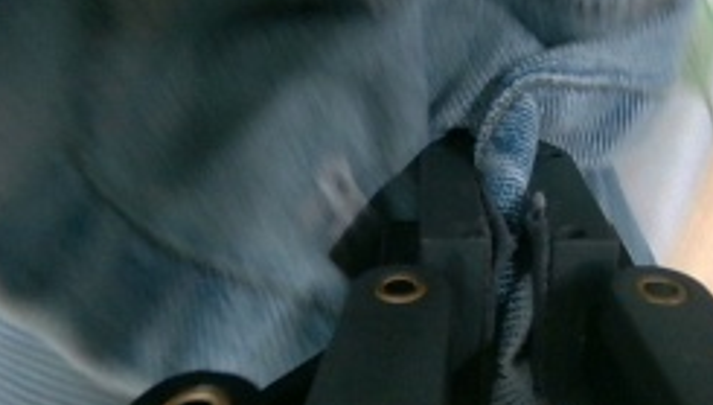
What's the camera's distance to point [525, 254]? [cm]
8.8
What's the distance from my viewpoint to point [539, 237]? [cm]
8.1
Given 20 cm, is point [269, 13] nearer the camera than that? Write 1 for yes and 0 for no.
1
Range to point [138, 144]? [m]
0.102
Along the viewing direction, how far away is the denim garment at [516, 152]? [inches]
3.7
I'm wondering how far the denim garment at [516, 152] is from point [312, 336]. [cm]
4.1
